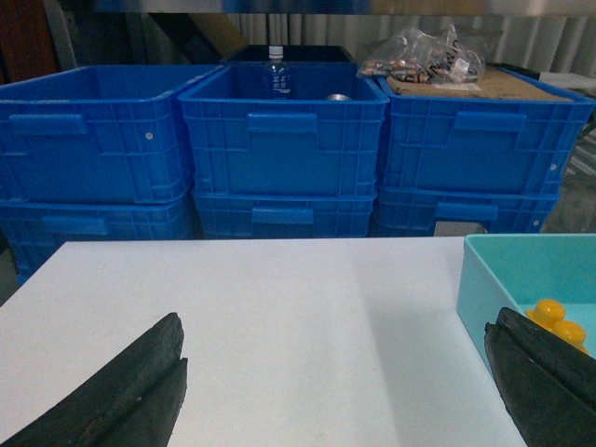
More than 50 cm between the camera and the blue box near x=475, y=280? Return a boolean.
false
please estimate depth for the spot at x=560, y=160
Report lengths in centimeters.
62.2 cm
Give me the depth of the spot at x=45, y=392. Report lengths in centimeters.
36.7 cm
